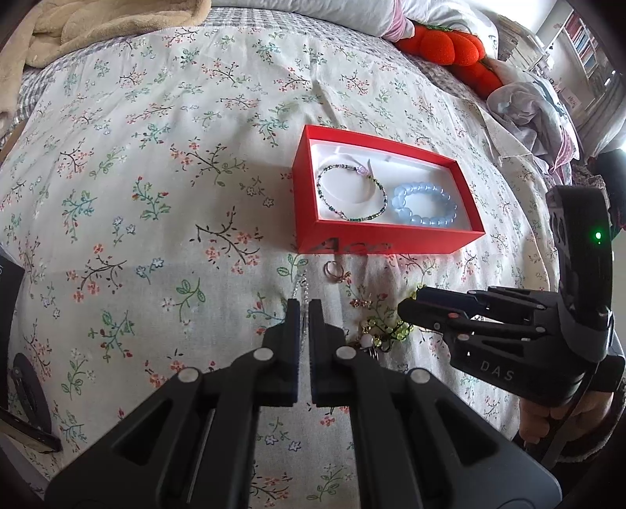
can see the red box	yep
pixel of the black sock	not visible
